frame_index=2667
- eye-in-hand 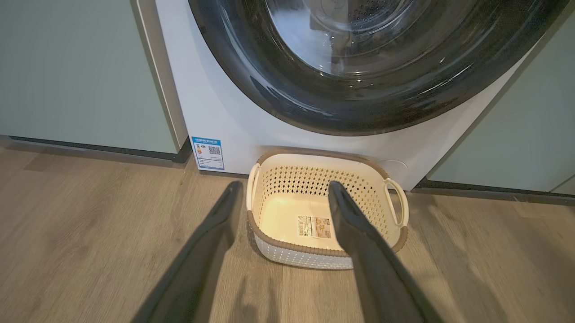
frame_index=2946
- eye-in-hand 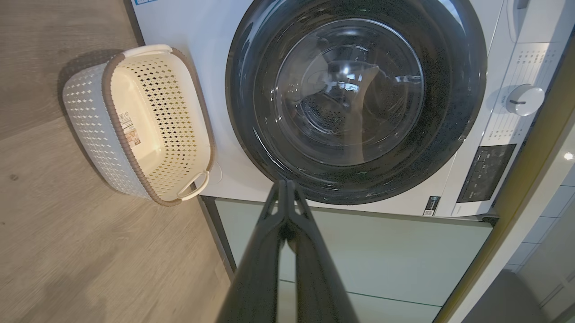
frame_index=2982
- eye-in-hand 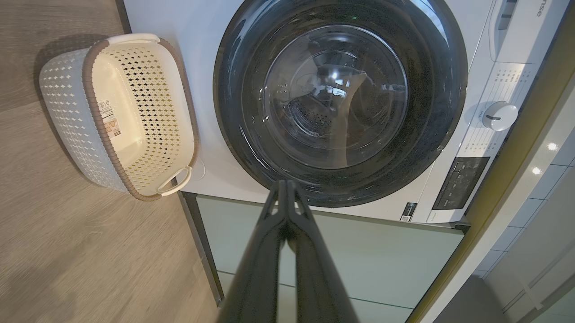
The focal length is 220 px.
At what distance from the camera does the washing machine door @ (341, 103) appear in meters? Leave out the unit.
0.472

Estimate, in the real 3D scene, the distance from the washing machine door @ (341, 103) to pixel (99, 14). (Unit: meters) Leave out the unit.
0.541

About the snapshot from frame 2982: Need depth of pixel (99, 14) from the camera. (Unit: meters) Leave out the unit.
0.436

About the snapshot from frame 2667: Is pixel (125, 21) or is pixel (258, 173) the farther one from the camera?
pixel (258, 173)

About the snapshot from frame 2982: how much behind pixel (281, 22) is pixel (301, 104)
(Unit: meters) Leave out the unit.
0.102

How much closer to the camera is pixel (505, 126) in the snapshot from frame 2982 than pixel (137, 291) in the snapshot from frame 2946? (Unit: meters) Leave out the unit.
0.103

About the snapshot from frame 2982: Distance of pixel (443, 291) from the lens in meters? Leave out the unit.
0.628

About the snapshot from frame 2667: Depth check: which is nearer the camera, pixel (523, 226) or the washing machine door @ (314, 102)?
washing machine door @ (314, 102)

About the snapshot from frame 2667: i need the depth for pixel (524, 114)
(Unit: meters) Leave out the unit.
0.408

